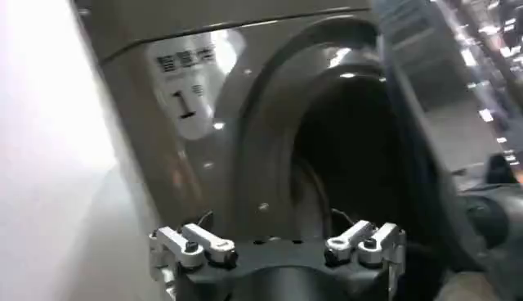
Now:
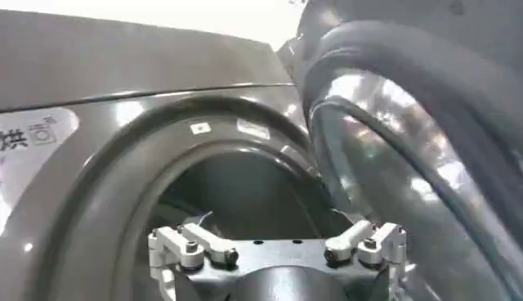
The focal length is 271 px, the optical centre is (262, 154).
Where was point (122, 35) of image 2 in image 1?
out of view
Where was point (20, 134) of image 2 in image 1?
[209, 51]
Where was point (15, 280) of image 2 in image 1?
[222, 162]
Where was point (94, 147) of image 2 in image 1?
[258, 64]
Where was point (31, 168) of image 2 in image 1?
[219, 79]
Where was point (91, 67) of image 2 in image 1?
out of view
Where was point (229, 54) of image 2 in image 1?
out of view
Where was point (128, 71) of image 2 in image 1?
out of view
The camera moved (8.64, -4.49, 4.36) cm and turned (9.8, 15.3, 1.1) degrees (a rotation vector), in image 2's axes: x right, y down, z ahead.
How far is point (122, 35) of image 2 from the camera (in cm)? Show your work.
In image 1: out of view, so can't triangulate
Depth ≈ 37.9 cm
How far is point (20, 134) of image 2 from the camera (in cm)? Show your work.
In image 1: (209, 51)
Lens distortion: small
With the camera's turn undone = (209, 51) rotated by (-9.8, -15.3, -1.1) degrees = (131, 96)
Parallax in x = 131 − 20 = 111 px
Pixels from centre = 131 − 262 = -131 px
Depth = (focal length × move right − pixels from centre × move ahead) / parallax = (271 × 8.64 − (-131) × 4.36) / 111 = (2341.44 − (-571.16)) / 111 = 2912.6 / 111 = 26.2 cm
